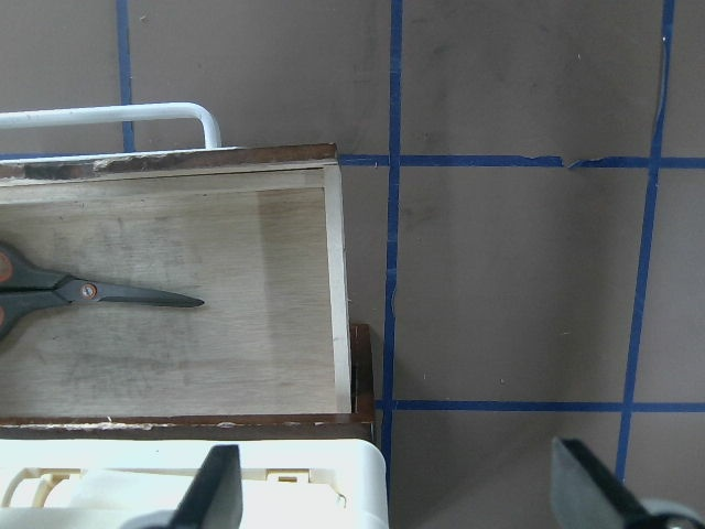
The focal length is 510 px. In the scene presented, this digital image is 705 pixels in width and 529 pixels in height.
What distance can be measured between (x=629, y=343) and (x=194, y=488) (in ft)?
1.567

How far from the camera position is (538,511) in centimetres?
52.2

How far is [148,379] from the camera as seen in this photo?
0.370 meters

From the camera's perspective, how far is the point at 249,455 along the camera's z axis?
278mm

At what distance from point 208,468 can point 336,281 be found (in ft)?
0.654

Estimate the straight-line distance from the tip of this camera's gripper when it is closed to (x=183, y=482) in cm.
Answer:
14.7

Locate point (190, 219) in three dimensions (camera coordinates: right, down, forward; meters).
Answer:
(-0.115, -0.033, 0.358)

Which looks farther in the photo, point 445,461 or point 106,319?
point 445,461

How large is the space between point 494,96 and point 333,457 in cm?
33.7

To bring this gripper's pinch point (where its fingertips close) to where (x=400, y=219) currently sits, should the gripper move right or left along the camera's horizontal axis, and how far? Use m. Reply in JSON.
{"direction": "right", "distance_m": 0.031}

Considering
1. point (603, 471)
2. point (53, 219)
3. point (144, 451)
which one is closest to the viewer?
point (603, 471)

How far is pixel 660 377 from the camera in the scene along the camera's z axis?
1.624 feet

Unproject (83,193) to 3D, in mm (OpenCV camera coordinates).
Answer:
(-170, -46, 321)

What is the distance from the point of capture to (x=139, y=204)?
35.7 cm

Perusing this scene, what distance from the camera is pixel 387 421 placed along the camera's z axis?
0.508 metres

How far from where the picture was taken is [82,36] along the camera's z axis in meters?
0.450

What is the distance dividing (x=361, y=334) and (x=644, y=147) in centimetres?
30.6

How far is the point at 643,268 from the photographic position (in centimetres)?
47.7

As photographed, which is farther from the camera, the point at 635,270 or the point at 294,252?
the point at 635,270

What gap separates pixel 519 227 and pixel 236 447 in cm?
38.8

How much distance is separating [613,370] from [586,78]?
274mm

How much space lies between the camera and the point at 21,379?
0.371m

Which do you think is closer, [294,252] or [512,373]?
[294,252]

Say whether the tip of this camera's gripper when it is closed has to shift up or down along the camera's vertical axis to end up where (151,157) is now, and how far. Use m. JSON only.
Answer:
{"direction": "up", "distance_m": 0.119}

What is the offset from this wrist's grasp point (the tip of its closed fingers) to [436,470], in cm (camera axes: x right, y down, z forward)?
(7.1, 14.7, 35.5)

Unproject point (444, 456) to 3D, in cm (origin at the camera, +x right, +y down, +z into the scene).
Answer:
(9.1, 19.1, 51.3)

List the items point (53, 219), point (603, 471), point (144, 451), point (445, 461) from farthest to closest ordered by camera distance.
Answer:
1. point (445, 461)
2. point (53, 219)
3. point (144, 451)
4. point (603, 471)
